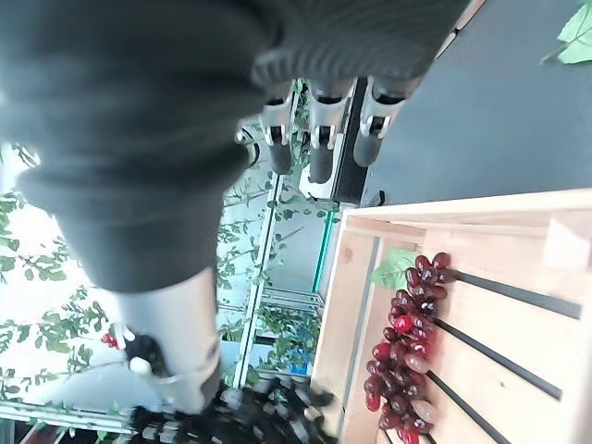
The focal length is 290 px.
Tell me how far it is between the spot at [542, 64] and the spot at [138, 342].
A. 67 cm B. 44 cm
B
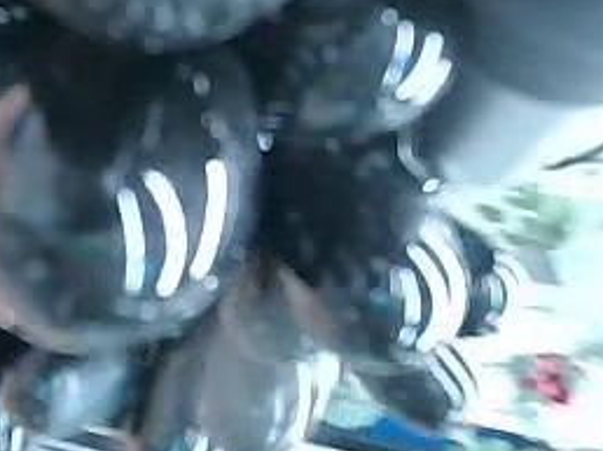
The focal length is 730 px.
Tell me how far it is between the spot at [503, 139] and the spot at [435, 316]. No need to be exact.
2 cm
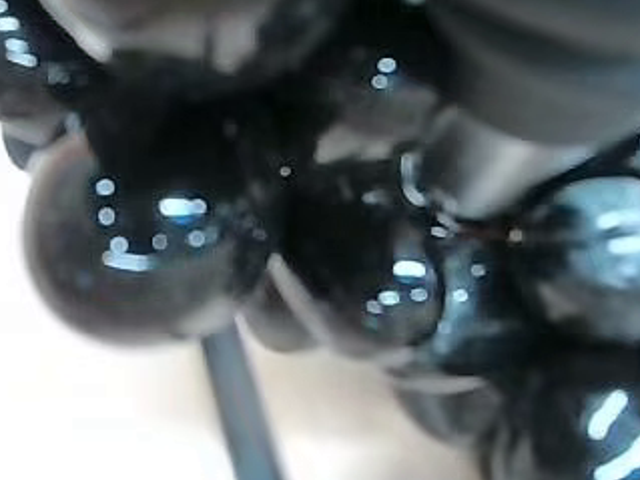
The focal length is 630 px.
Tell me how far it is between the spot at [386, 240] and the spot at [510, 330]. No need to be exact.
3 cm
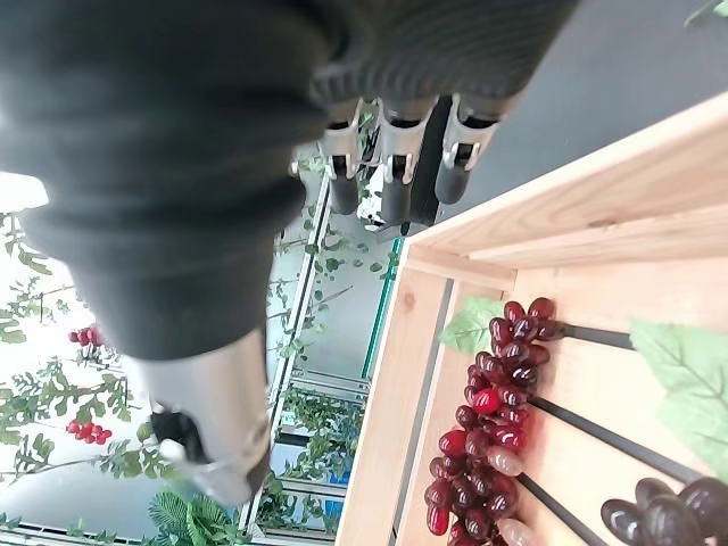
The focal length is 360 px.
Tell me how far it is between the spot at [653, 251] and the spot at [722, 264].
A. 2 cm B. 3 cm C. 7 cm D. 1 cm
B
